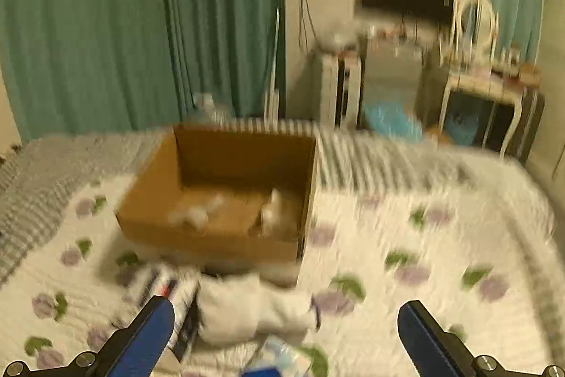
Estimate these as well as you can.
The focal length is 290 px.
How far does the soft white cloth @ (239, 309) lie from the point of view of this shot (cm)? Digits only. 26.9
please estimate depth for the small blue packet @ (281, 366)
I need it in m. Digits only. 0.256
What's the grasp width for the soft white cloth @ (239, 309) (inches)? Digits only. 2.5
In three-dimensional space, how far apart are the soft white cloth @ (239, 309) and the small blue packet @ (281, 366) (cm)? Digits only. 7.0
